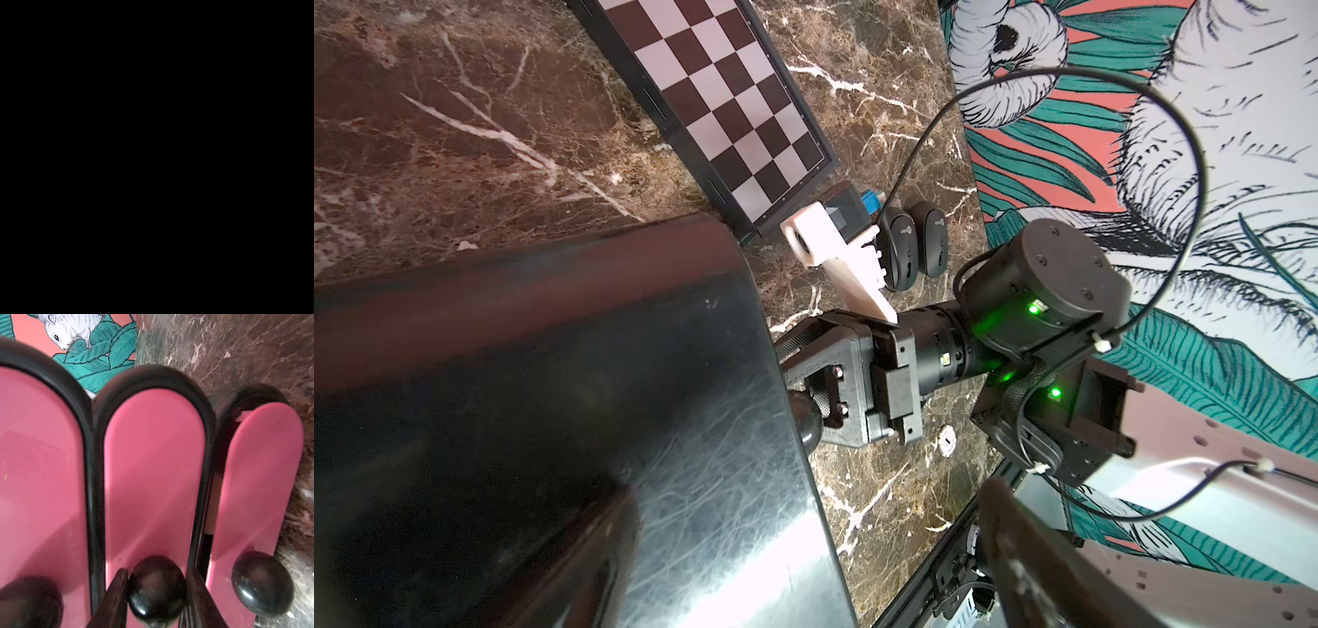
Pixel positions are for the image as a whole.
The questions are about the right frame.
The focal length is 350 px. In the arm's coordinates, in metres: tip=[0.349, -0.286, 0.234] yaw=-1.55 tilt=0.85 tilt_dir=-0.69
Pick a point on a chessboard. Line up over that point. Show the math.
Chessboard: pixel (716, 97)
Going straight down, the gripper lands at: (753, 473)
Error right in the picture ~ 0.036 m, ignoring height (the point only appears left of the landing spot because of the viewpoint)
Error up in the picture ~ 0.232 m
Picture right, in the arm's axes = (cos(yaw), sin(yaw)) = (cos(-1.55), sin(-1.55)) = (0.021, -1.000)
Picture up, in the arm's axes = (-sin(yaw), cos(yaw)) = (1.000, 0.021)
Move = error right * picture right + error up * picture up = 0.036 * (0.021, -1.000) + 0.232 * (1.000, 0.021) = (0.233, -0.031) m
New position = tip + move = (0.349, -0.286) + (0.233, -0.031) = (0.582, -0.317) m
Distance to move = sqrt(0.233**2 + (-0.031)**2) = 0.235 m
Already lined up (within 0.02 m)? 0.235 >= 0.02, so no
